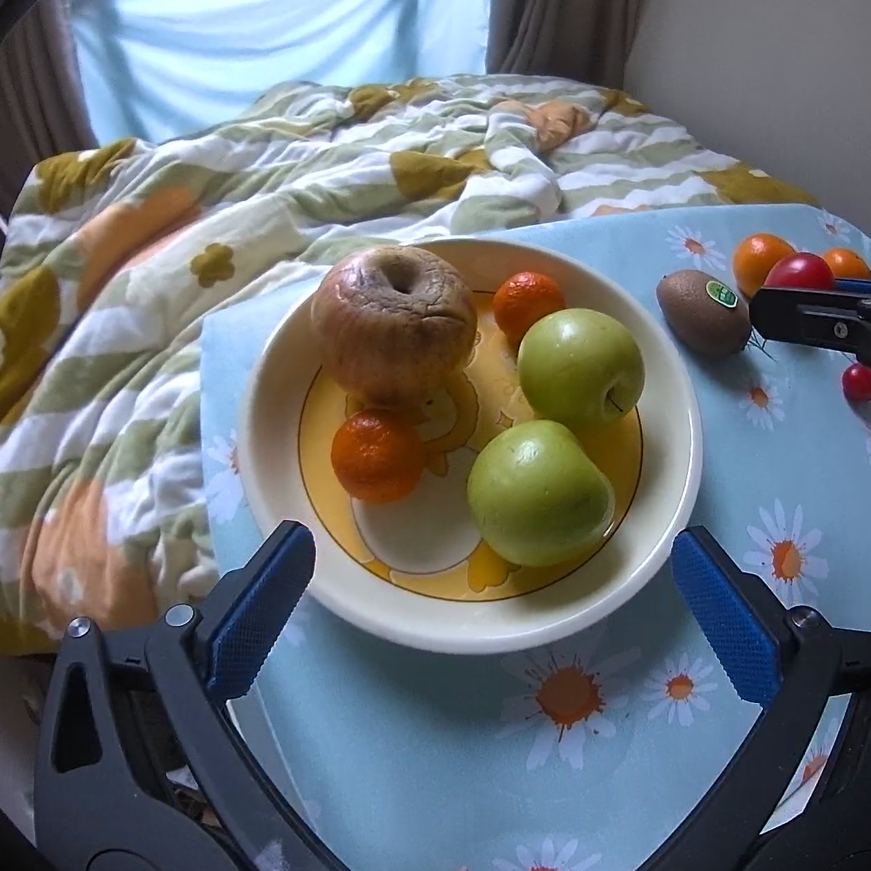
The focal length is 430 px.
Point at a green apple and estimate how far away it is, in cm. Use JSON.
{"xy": [541, 504], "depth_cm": 13.1}
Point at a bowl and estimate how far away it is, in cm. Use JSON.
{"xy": [407, 569], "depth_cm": 15.9}
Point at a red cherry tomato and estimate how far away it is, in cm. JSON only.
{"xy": [859, 379], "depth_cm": 22.0}
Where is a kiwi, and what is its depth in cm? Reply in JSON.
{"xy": [706, 314], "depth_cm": 21.6}
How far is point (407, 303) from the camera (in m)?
0.152
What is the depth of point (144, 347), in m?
0.421
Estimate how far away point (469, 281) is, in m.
0.229
